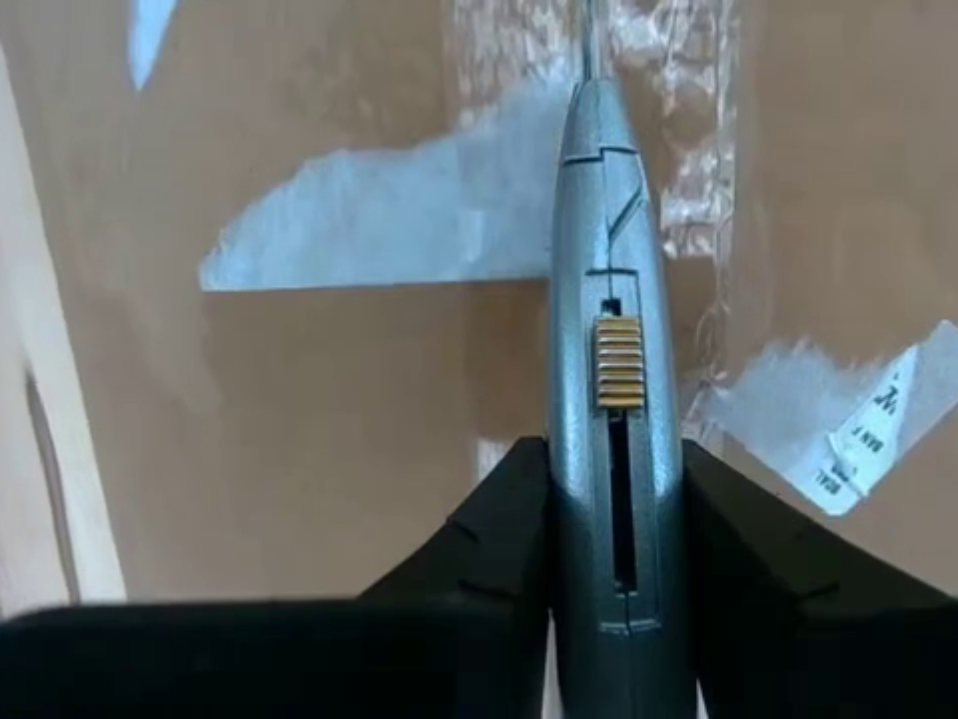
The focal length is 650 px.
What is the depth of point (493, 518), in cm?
7.5
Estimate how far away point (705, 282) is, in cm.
12.2
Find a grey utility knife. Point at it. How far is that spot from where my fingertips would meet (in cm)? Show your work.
Where the fingertips would meet: pixel (610, 472), depth: about 10.9 cm
Grey utility knife: pixel (601, 238), depth: about 9.3 cm
Ahead = object depth - fingertip depth = 9.3 - 10.9 = -1.6 cm
Right of the fingertips: about -0.3 cm
Down from the fingertips: about -3.6 cm
Distance = sqrt(ahead^2 + right^2 + down^2) = sqrt((-1.6)^2 + (-0.3)^2 + (-3.6)^2) = 4.0 cm
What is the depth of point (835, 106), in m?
0.11
